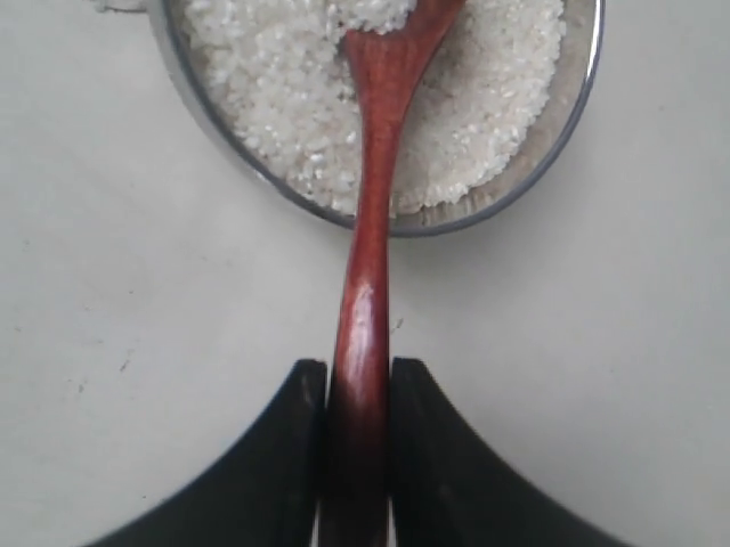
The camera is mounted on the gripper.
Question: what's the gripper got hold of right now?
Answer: It's holding a reddish-brown wooden spoon by the handle, between two black fingers.

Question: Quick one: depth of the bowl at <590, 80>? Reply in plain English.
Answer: 7.1 inches from the camera.

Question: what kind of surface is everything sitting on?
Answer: A plain, flat, light grey or off-white surface, like a tabletop.

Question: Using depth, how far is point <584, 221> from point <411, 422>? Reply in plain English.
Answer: ~8.6 inches

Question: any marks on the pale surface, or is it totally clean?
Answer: It has a few small dark specks and scuffs, mostly on the left side.

